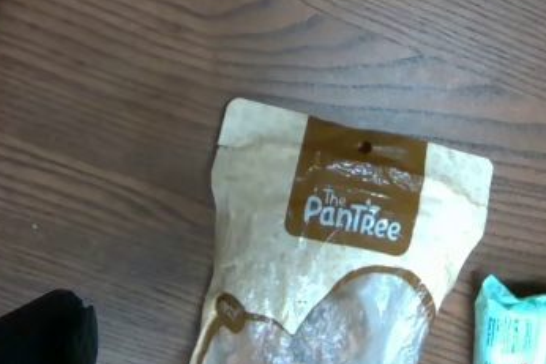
Q1. Which half of a non-mirrored copy of this photo contains the packet at column 538, row 331, right or left?
A1. Right.

Q2. To push the packet at column 538, row 331 out of the shot without it ever being centred, should the camera turn left or right?
A2. Left.

